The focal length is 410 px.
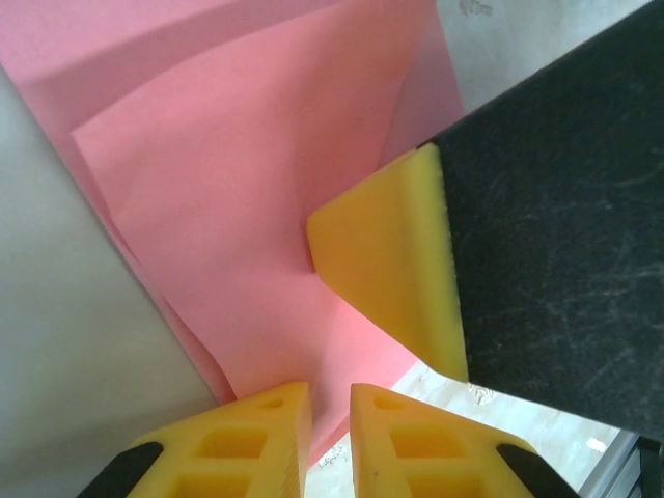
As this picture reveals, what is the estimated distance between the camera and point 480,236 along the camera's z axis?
0.156 feet

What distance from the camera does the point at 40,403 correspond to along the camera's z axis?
0.066 m

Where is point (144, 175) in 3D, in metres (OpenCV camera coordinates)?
(-0.031, -0.013, 0.070)

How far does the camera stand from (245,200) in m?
0.081

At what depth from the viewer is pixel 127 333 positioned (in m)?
0.072

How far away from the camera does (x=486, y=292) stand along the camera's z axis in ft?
0.161

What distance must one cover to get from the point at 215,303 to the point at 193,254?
0.42 inches

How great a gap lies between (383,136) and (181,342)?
0.065 m

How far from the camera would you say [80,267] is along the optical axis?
0.066 m

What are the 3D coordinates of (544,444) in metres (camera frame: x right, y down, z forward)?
(0.090, 0.079, 0.167)

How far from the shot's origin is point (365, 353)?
104mm

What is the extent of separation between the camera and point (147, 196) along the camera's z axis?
2.78 inches

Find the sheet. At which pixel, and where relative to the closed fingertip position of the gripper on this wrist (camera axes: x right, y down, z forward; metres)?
(228, 187), offset (-0.019, -0.047, -0.015)

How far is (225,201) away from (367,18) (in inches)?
2.11

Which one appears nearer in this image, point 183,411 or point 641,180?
point 641,180

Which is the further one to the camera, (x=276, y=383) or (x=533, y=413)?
(x=533, y=413)

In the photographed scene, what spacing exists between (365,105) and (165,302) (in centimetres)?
6.1

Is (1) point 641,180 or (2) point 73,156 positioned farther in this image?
(2) point 73,156
